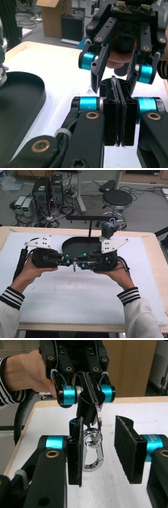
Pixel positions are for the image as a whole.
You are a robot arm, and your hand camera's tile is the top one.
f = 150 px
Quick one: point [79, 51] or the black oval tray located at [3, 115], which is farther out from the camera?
Point [79, 51] is the more distant one.
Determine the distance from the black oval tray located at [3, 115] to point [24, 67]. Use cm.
They're about 19.3cm apart.
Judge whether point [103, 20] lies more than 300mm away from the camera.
no
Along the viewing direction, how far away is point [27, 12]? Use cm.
Roughly 315.2cm from the viewpoint.
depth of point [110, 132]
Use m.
Estimated at 0.079m.
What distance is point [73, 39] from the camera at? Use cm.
222.2cm, roughly.
